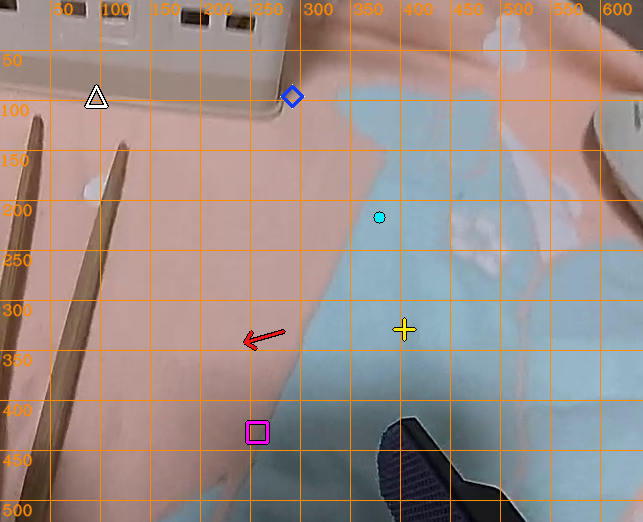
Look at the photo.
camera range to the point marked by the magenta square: 7.0 inches
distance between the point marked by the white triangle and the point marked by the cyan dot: 6.2 inches
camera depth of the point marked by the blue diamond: 12.9 inches
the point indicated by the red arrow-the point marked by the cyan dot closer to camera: The point indicated by the red arrow
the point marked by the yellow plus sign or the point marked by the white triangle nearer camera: The point marked by the yellow plus sign
